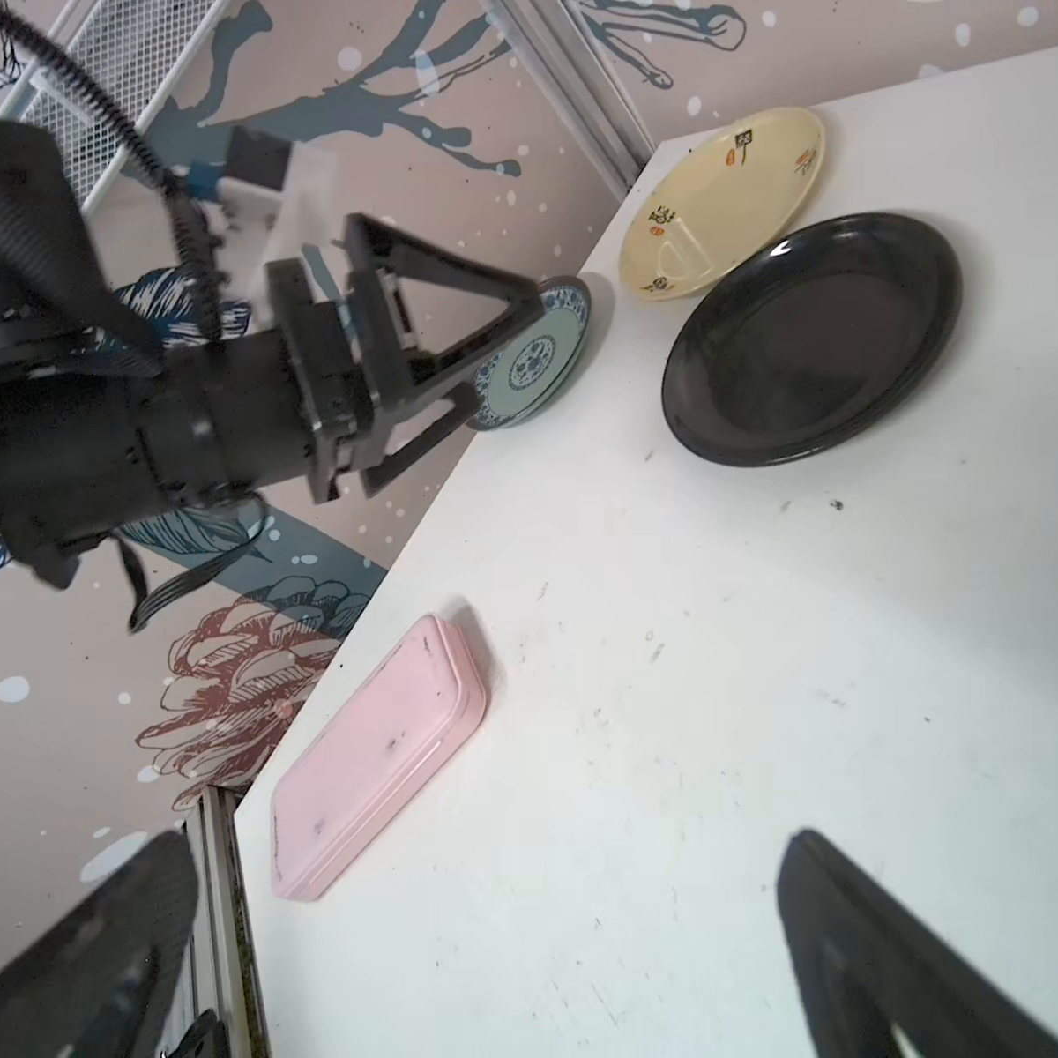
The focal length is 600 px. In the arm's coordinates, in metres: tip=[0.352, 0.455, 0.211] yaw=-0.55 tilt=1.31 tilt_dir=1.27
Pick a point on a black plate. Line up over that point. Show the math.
Black plate: pixel (817, 332)
Going straight down, the gripper lands at: (873, 984)
Gap right in the image ~ 0.089 m (measured in the arm's xy plane; from this camera angle, the point appears left of the landing spot)
Gap up in the image ~ 0.264 m
Image right, in the arm's axes = (cos(yaw), sin(yaw)) = (cos(-0.55), sin(-0.55)) = (0.853, -0.523)
Image up, in the arm's axes = (-sin(yaw), cos(yaw)) = (0.523, 0.853)
Move = gap right * image right + gap up * image up = 0.089 * (0.853, -0.523) + 0.264 * (0.523, 0.853) = (0.214, 0.179) m
New position = tip + move = (0.352, 0.455) + (0.214, 0.179) = (0.566, 0.634) m
Length of the move = sqrt(0.214**2 + 0.179**2) = 0.279 m
Lined up already (within 0.02 m)? 0.279 >= 0.02, so no
